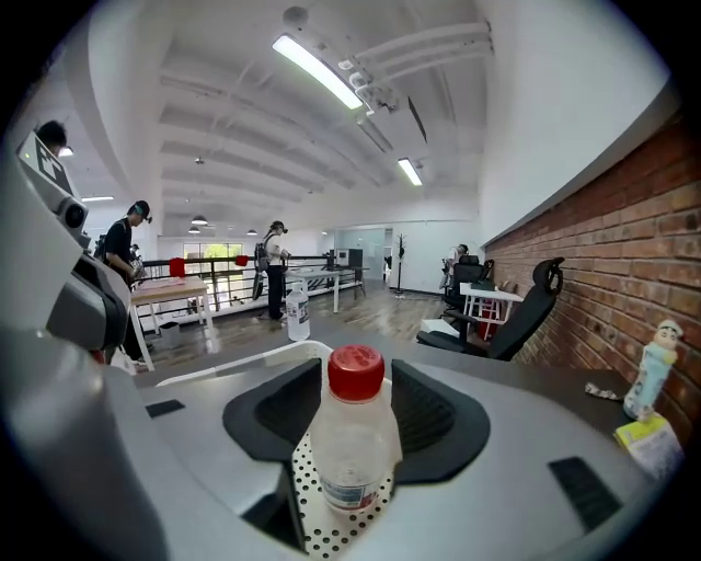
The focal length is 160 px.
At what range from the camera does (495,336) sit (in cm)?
83.6

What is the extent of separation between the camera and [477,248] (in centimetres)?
361.0

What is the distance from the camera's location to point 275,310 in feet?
8.381

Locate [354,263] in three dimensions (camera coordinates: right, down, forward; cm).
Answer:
(3.1, -41.5, 436.1)

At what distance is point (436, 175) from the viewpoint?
353.6 centimetres

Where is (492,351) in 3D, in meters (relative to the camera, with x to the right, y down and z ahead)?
(0.785, 0.407, 0.724)

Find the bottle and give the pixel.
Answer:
(353,443)

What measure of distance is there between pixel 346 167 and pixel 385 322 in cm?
430.8

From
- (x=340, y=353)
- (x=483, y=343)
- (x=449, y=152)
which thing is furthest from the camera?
(x=449, y=152)

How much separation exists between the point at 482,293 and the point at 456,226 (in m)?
3.270

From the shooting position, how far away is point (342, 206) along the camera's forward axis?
564.3cm

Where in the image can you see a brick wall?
(613, 251)

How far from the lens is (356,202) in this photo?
5.449 metres

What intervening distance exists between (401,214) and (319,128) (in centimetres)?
319.9

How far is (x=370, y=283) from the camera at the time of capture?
5421 mm

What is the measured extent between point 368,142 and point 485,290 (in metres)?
3.597

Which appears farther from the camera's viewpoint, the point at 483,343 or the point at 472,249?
the point at 472,249

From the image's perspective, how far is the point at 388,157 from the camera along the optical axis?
3.477m

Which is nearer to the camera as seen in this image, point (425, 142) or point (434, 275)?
point (425, 142)
